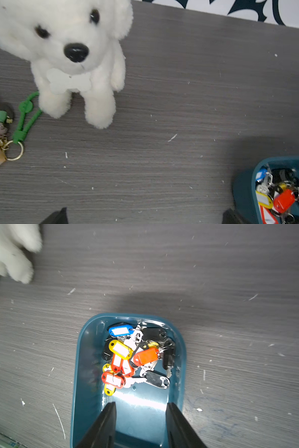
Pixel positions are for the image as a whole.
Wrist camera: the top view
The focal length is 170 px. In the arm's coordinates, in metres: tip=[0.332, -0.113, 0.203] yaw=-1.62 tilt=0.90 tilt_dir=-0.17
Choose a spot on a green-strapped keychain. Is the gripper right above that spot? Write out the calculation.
Green-strapped keychain: pixel (23, 119)
Going straight down, the gripper lands at: (123, 212)
Offset right in the picture ≈ -0.176 m
Offset up in the picture ≈ 0.137 m
Picture right, in the arm's axes = (cos(yaw), sin(yaw)) = (cos(-1.62), sin(-1.62)) = (-0.049, -0.999)
Picture up, in the arm's axes = (-sin(yaw), cos(yaw)) = (0.999, -0.049)
Move = offset right · picture right + offset up · picture up = -0.176 · (-0.049, -0.999) + 0.137 · (0.999, -0.049) = (0.145, 0.169) m
Target = tip + move = (0.332, -0.113) + (0.145, 0.169) = (0.477, 0.056) m
Distance to move = √(0.145² + 0.169²) = 0.223 m
Lined up (within 0.02 m)? 0.223 ≥ 0.02, so no
